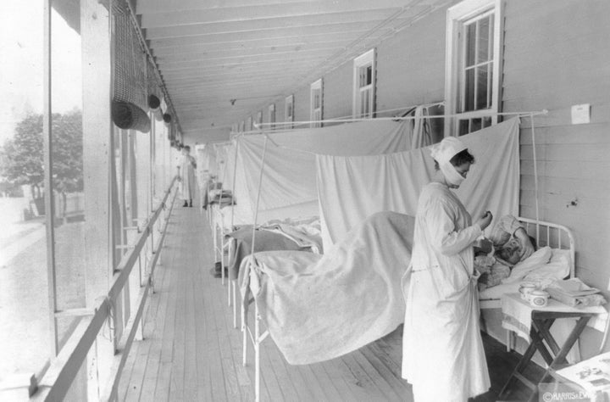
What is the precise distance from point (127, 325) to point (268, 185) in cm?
228

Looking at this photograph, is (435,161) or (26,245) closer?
(26,245)

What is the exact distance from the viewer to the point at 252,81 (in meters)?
9.55

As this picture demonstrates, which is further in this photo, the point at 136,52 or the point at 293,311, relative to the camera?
the point at 136,52

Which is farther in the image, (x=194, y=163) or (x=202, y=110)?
(x=194, y=163)

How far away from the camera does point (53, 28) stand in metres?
2.45

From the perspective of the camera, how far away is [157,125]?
12266 millimetres

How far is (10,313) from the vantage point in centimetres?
199

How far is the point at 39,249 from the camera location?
2.23 metres

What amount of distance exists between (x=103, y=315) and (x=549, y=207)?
3.15m

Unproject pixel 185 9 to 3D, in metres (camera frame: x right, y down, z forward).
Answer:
(-1.05, -1.69, 4.65)

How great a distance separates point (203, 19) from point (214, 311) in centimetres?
294

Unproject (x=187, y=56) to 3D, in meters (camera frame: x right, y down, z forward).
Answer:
(-1.48, -1.82, 6.62)

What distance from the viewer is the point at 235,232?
17.1ft

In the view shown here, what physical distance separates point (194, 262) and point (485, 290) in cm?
544

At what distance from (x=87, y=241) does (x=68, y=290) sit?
7.28ft

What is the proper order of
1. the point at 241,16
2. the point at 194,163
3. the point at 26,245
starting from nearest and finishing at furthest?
the point at 26,245 → the point at 241,16 → the point at 194,163

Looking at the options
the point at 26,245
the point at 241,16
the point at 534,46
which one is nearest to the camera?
the point at 26,245

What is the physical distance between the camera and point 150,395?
363cm

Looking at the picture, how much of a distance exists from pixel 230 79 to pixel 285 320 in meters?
6.25

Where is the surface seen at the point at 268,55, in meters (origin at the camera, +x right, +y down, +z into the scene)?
(-0.51, -2.02, 7.33)

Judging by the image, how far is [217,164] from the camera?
1203cm

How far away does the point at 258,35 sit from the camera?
235 inches
